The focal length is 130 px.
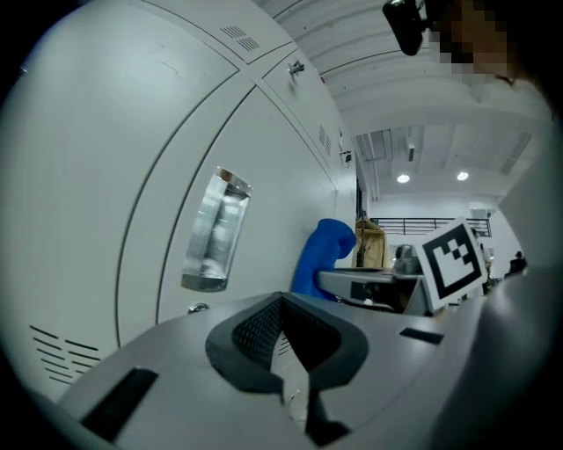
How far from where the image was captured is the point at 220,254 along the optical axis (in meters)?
0.112

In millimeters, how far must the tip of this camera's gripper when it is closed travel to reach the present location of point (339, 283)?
71

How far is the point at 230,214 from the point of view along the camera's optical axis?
0.119 metres

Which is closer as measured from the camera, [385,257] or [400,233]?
[385,257]

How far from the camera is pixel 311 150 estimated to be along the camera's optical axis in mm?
243

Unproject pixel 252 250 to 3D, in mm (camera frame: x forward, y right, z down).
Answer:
(139, -30, 27)

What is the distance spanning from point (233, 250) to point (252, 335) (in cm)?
7.6

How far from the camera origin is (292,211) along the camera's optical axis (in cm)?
19.1

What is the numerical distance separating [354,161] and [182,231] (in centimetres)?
80.4

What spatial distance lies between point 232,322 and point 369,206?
6.976 meters

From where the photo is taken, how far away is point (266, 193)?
15.4 cm

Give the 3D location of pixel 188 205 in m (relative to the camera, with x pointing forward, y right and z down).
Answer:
(0.091, -0.072, -0.016)

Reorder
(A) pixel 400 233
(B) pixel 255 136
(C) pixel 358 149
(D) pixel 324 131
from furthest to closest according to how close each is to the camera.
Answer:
(A) pixel 400 233 → (C) pixel 358 149 → (D) pixel 324 131 → (B) pixel 255 136

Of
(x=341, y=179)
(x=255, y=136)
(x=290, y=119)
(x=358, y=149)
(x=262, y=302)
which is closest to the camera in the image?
(x=262, y=302)

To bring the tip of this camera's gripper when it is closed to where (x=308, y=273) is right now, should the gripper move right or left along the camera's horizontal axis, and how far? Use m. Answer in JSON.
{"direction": "right", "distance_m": 0.031}

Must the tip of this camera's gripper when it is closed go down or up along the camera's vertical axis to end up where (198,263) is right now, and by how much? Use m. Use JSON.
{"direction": "up", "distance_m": 0.023}

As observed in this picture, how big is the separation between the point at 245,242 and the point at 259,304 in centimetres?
6.4

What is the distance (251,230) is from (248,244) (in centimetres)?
1.5

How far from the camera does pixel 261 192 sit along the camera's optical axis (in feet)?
0.486

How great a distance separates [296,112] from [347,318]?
30.5cm

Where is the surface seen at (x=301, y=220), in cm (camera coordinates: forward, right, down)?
(20.9, 3.3, -0.9)

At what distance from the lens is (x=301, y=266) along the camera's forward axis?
0.183m

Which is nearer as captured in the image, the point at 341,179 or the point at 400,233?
the point at 341,179

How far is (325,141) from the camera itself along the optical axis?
308mm

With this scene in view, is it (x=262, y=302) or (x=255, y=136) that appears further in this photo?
(x=255, y=136)

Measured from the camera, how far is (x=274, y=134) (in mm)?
162

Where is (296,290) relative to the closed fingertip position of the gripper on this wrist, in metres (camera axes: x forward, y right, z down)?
(0.062, 0.015, 0.036)
